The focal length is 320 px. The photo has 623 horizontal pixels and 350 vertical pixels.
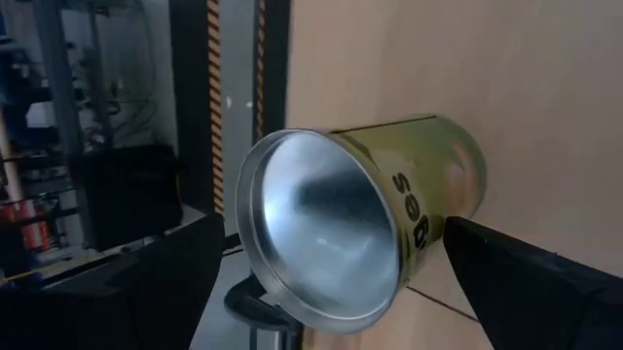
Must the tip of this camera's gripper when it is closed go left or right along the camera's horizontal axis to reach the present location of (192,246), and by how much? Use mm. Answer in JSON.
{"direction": "left", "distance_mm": 41}

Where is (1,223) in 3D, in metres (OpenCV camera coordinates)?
(-1.926, 0.277, 1.925)

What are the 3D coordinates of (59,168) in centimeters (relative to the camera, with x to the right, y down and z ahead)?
(-153.9, -5.9, 188.7)

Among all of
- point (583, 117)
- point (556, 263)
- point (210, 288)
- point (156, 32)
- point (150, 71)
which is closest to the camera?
point (556, 263)

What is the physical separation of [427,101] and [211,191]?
6.130ft

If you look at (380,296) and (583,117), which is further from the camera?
(583,117)

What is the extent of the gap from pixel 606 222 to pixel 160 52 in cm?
229.7

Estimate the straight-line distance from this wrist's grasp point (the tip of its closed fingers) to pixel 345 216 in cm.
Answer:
0.7

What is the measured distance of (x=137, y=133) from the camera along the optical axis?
2309 mm

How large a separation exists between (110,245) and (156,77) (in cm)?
109.5

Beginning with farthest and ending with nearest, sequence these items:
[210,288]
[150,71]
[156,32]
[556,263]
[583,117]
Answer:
[150,71]
[156,32]
[583,117]
[210,288]
[556,263]

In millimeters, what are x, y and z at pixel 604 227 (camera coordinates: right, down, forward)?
(118, 20, 126)

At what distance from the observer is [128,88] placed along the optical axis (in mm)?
2345

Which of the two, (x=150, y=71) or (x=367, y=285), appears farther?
(x=150, y=71)

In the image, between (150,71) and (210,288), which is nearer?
(210,288)

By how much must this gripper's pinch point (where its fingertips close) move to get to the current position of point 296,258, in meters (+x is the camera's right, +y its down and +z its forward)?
(-0.017, 0.012, 0.013)

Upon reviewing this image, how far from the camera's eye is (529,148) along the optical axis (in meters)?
0.137

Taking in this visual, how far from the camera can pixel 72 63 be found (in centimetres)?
203.7

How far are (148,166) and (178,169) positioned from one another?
183 millimetres

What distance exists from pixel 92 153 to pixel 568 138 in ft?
7.107

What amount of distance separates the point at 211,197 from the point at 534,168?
75.56 inches

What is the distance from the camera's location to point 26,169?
1778 mm

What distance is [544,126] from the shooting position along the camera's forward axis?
0.433 feet

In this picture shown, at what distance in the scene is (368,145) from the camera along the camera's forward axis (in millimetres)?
96

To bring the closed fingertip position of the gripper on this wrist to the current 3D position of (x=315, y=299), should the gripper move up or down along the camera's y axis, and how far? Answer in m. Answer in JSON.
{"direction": "down", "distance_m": 0.027}

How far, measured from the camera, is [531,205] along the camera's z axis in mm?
141

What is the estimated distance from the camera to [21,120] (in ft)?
5.545
